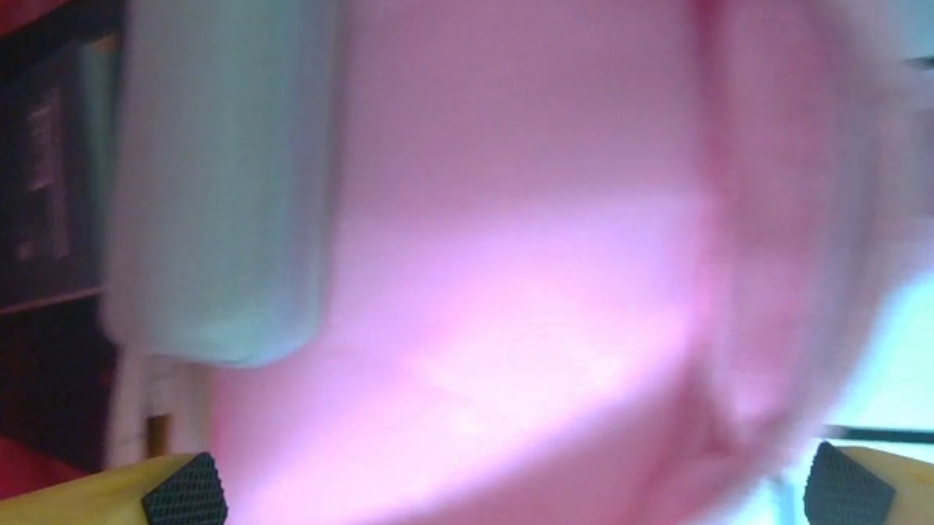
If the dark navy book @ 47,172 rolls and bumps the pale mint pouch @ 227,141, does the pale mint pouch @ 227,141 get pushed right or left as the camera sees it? Right
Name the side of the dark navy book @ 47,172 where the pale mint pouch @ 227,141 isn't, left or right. Left
